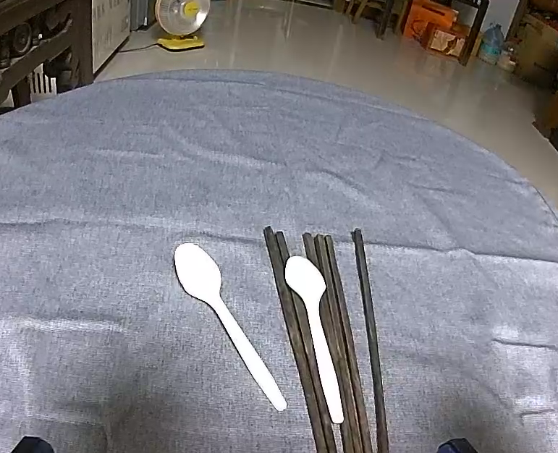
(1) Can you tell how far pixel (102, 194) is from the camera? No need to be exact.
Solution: It's 41 cm away.
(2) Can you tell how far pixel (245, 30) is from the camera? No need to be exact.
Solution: It's 334 cm away.
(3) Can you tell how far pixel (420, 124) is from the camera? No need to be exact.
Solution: It's 72 cm away.
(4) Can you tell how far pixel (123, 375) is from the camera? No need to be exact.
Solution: It's 27 cm away.
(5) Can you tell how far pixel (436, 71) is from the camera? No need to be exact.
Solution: It's 377 cm away.
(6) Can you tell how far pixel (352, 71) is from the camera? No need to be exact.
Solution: It's 309 cm away.
